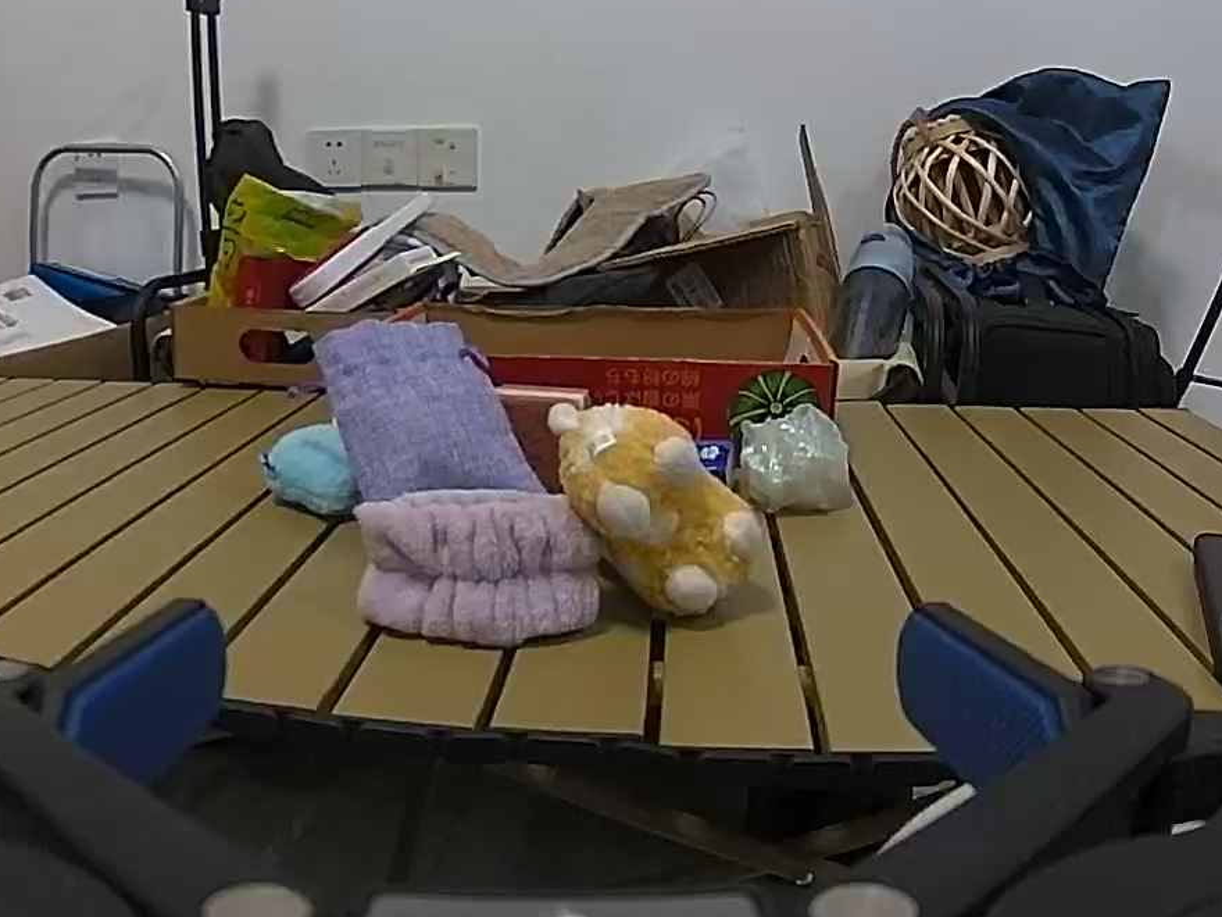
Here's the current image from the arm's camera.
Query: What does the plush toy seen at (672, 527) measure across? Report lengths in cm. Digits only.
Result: 5.1
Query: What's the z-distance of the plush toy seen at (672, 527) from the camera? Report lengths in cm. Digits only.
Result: 42.0
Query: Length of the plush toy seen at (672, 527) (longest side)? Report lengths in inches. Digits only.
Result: 4.1
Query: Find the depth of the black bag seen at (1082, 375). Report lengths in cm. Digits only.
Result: 98.9
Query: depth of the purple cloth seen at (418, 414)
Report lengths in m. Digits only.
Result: 0.525
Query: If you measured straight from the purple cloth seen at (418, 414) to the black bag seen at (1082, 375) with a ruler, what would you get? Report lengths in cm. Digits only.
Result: 77.0
